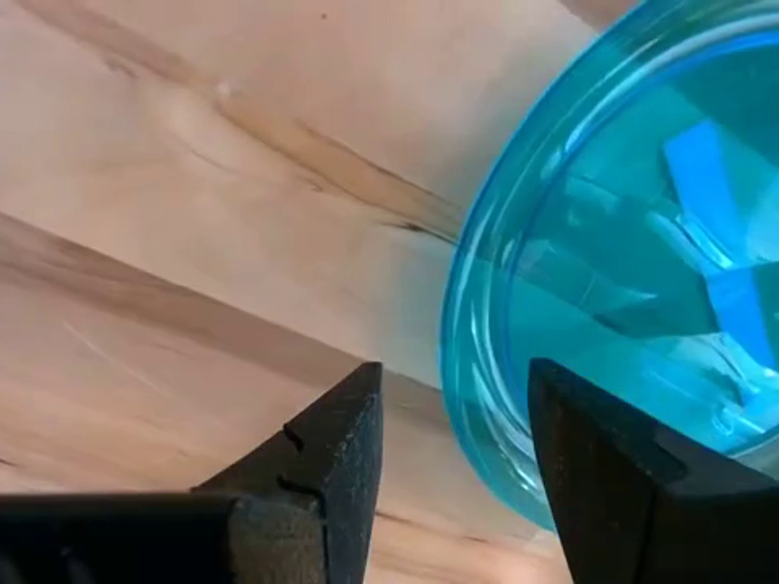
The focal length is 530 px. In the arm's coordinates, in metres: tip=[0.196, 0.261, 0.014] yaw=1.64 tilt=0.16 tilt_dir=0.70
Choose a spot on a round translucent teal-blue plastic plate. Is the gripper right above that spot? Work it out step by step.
Round translucent teal-blue plastic plate: pixel (687, 253)
Where the gripper would land: (434, 286)
Error right in the image ≈ 0.070 m
Error up in the image ≈ 0.009 m
Image right, in the arm's axes = (cos(yaw), sin(yaw)) = (cos(1.64), sin(1.64)) = (-0.069, 0.998)
Image up, in the arm's axes = (-sin(yaw), cos(yaw)) = (-0.998, -0.069)
Move = error right × image right + error up × image up = 0.070 × (-0.069, 0.998) + 0.009 × (-0.998, -0.069) = (-0.014, 0.069) m
Target = tip + move = (0.196, 0.261) + (-0.014, 0.069) = (0.182, 0.330) m
Length of the move = √((-0.014)² + 0.069²) = 0.070 m
Lined up (within 0.02 m)? 0.070 ≥ 0.02, so no
